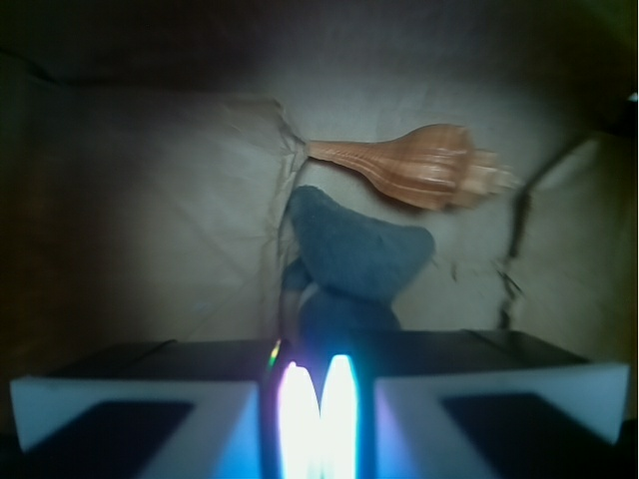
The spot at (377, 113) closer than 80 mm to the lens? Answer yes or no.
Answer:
no
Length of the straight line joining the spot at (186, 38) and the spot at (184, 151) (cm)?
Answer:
4 cm
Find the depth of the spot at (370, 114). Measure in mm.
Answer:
130 mm
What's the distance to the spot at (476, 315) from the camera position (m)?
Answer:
0.14 m
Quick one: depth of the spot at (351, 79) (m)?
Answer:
0.13 m
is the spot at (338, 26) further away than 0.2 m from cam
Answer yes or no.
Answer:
no
